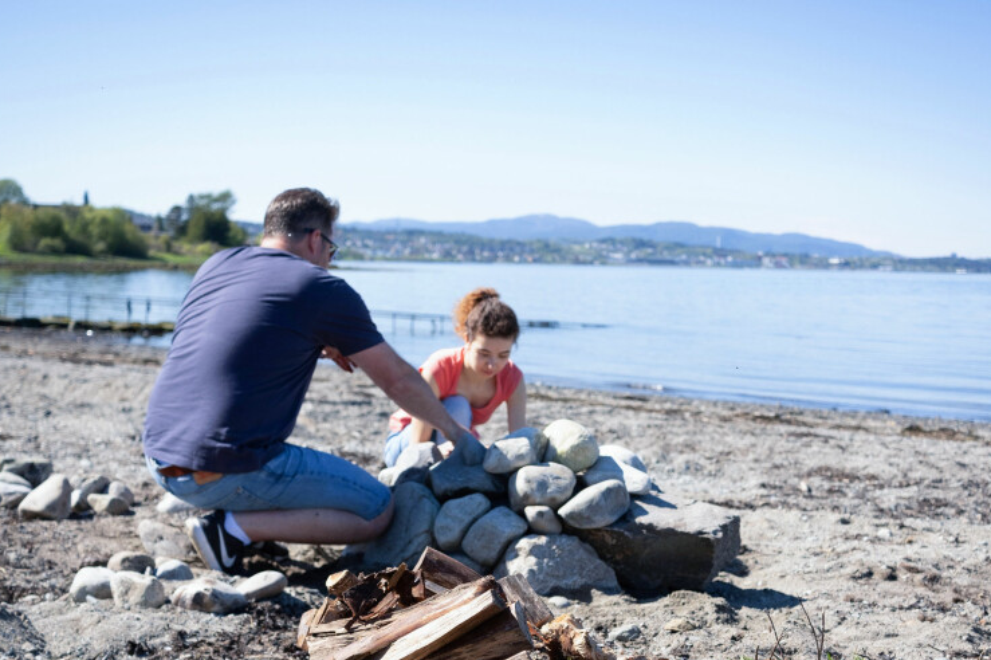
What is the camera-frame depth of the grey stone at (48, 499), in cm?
575.4
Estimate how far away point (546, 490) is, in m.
4.89
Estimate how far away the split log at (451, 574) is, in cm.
374.2
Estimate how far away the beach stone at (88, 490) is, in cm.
618.9
